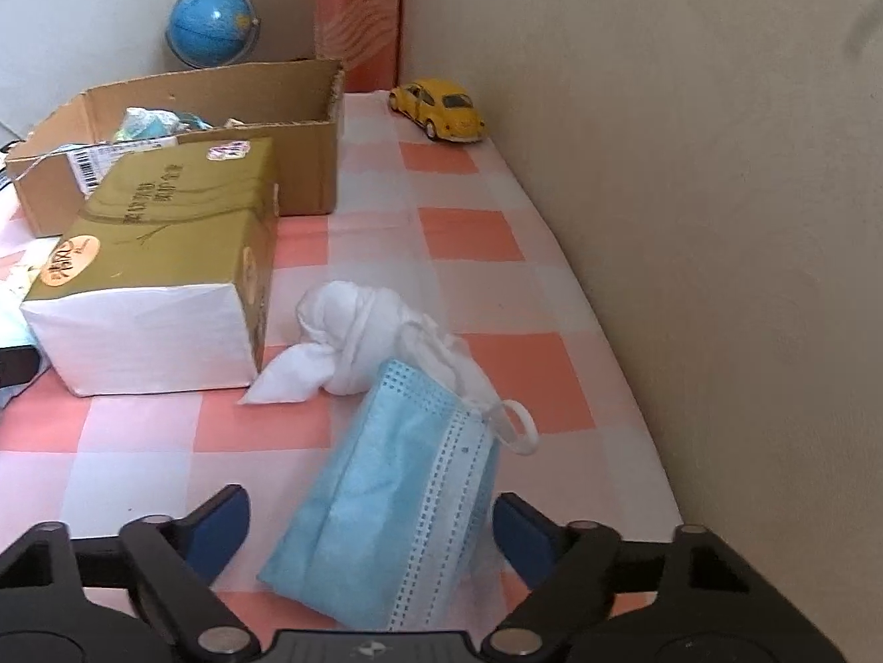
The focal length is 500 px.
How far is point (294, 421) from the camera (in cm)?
19.6
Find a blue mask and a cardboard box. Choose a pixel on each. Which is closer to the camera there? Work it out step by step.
Blue mask: at (379, 542), depth ≈ 13.9 cm
Cardboard box: at (150, 296), depth ≈ 16.3 cm
Comparison: 13.9 < 16.3
Closer: blue mask
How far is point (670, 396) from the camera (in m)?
0.190
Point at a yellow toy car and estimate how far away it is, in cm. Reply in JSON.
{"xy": [438, 104], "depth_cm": 35.8}
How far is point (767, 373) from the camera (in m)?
0.132
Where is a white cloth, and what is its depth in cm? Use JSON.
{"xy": [353, 326], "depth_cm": 18.5}
